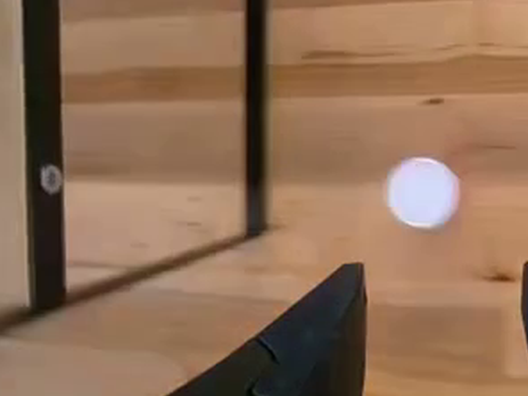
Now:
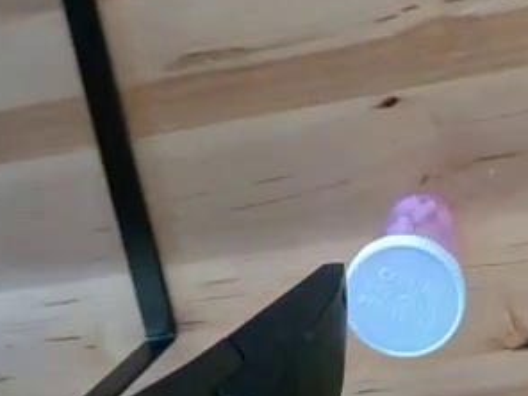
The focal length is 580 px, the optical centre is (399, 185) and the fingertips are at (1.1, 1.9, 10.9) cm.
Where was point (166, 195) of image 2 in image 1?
[279, 137]
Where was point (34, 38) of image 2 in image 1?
[224, 27]
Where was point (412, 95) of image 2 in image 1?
[449, 99]
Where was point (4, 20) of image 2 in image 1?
[208, 12]
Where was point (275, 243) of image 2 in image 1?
[341, 180]
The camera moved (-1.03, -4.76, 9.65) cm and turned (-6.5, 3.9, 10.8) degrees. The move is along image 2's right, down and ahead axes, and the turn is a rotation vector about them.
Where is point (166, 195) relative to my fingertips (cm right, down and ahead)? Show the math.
In image 1: (279, 137)
Lens distortion: small
With the camera's turn undone = (279, 137) rotated by (6.5, -3.9, -10.8) degrees = (222, 97)
Shift in y = 97 - 195 = -98 px
Pixels from centre = 97 - 185 = -88 px
Depth = (focal length * move down - pixels from centre * move ahead) / shift = (580 * (-4.76) - (-88) * 9.65) / (-98) = (-2760.8 - (-849.2)) / (-98) = -1911.6 / (-98) = 19.5 cm
Right of the camera = (x - centre x) * depth / focal length = (166 - 399) * 19.5 / 580 = -7.8 cm
Down from the camera = (y - centre y) * depth / focal length = (195 - 185) * 19.5 / 580 = 0.3 cm
Offset = (right, down, depth) - fingertips = (-7.8, 0.3, 19.5) - (1.1, 1.9, 10.9) = (-8.9, -1.6, 8.6) cm
Between the fingers? no
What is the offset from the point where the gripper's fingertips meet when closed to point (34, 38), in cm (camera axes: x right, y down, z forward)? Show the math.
In image 1: (224, 27)
Lens distortion: small
With the camera's turn undone = (224, 27) rotated by (6.5, -3.9, -10.8) degrees = (138, -9)
Shift in x = 138 - 34 = 104 px
Pixels from centre = 138 - 399 = -261 px
Depth = (focal length * move right - pixels from centre * move ahead) / shift = (580 * (-1.03) - (-261) * 9.65) / 104 = (-597.4 - (-2518.65)) / 104 = 1921.25 / 104 = 18.5 cm
Right of the camera ~ -11.8 cm
Down from the camera ~ -4.8 cm
Offset = (right, down, depth) - fingertips = (-11.8, -4.8, 18.5) - (1.1, 1.9, 10.9) = (-12.9, -6.7, 7.6) cm
Between the fingers? no
